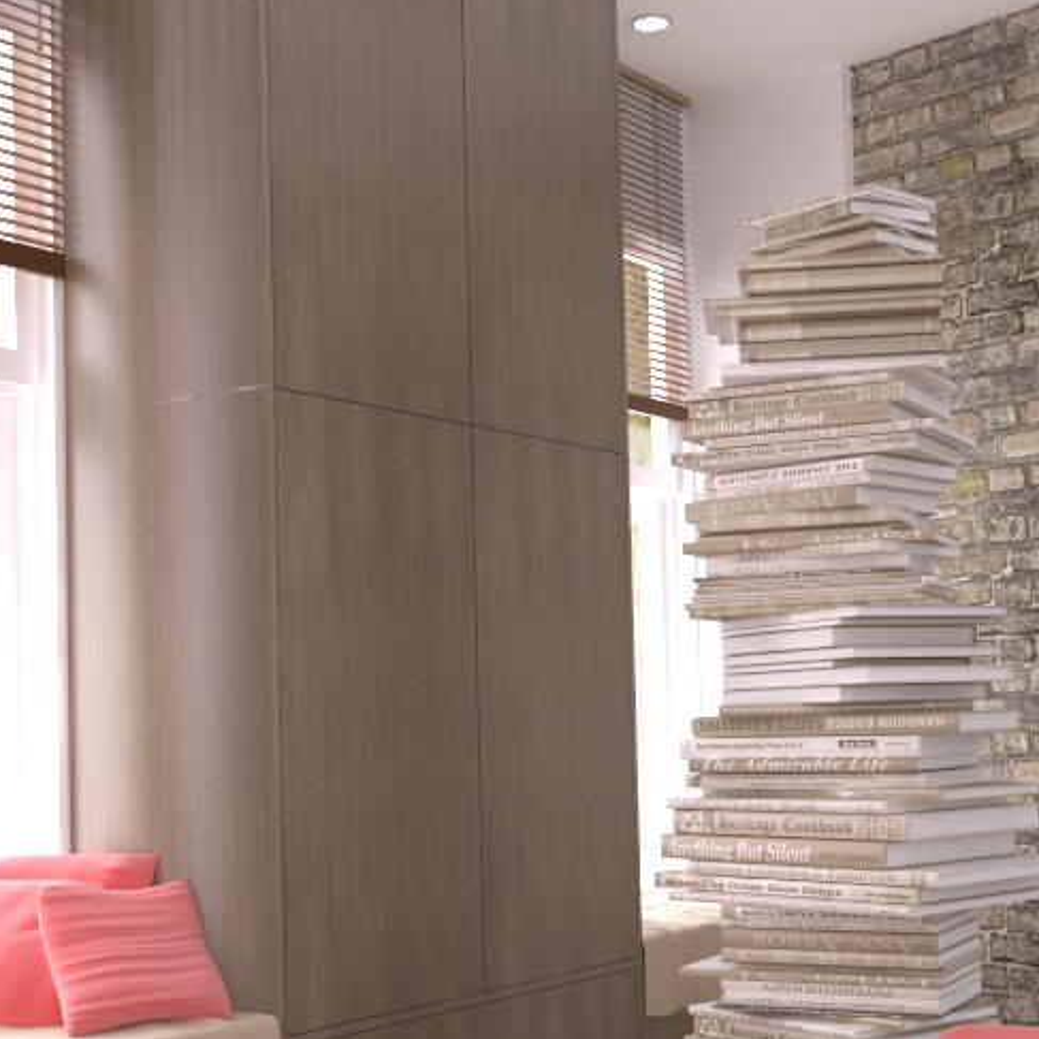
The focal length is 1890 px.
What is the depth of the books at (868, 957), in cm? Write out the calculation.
Edge pixels: (724, 952), (973, 946)
Physical size ≈ 45.8 cm
Size in the image = √((973 − 724)² + (952 − 946)²) = 249 px
Distance from the camera = focal length × physical size ÷ size in the image = 1890 × 45.8 ÷ 249 = 347.6 cm
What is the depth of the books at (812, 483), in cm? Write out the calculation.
Edge pixels: (715, 486), (951, 483)
Physical size ≈ 44.7 cm
Size in the image = √((951 − 715)² + (486 − 483)²) = 236 px
Distance from the camera = focal length × physical size ÷ size in the image = 1890 × 44.7 ÷ 236 = 358.0 cm
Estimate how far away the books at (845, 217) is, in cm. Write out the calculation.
Edge pixels: (769, 223), (933, 210)
Physical size ≈ 31.1 cm
Size in the image = √((933 − 769)² + (223 − 210)²) = 165 px
Distance from the camera = focal length × physical size ÷ size in the image = 1890 × 31.1 ÷ 165 = 356.2 cm
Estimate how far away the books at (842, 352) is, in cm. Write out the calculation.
Edge pixels: (740, 355), (946, 346)
Physical size ≈ 39.0 cm
Size in the image = √((946 − 740)² + (355 − 346)²) = 206 px
Distance from the camera = focal length × physical size ÷ size in the image = 1890 × 39.0 ÷ 206 = 357.8 cm
